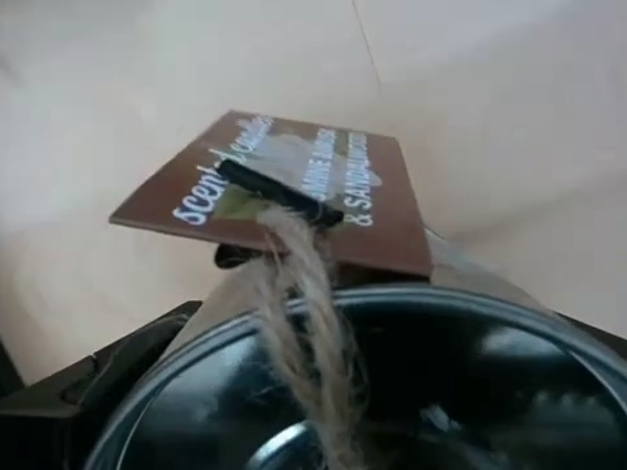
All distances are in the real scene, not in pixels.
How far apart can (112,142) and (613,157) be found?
14.3 centimetres

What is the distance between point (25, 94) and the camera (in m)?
0.122

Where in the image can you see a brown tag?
[290,183]

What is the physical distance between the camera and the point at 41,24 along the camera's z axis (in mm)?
117

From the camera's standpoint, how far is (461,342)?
0.211 ft

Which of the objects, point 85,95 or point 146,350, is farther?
point 85,95

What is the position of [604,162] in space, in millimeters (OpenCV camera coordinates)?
(81, -20, 119)

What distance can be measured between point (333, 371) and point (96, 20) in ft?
0.380

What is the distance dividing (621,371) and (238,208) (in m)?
0.066

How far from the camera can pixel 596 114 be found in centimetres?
11.6

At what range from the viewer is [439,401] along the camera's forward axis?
0.066 m

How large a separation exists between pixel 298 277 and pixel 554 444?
1.96 inches

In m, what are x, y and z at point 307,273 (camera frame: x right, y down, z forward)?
(-0.001, 0.006, 0.062)

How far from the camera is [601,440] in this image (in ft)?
0.230

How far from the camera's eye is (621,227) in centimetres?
12.3

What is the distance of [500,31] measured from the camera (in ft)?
0.368
